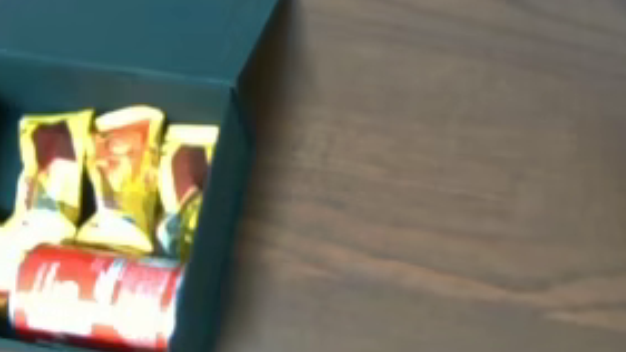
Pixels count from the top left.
> Guess how far the spot at <128, 306> is from the lens.
about 0.432 meters
> Which is closer: the spot at <580, 41>, the spot at <281, 350>?
the spot at <281, 350>
> distance from camera to the spot at <442, 286>?
about 0.490 meters
> Find the depth of the spot at <477, 212>.
about 0.509 meters
> Can you tell how far the spot at <63, 63> is from the camera?
about 0.485 meters
> how about the spot at <161, 203>, is it farther than 0.6 meters from the camera
no
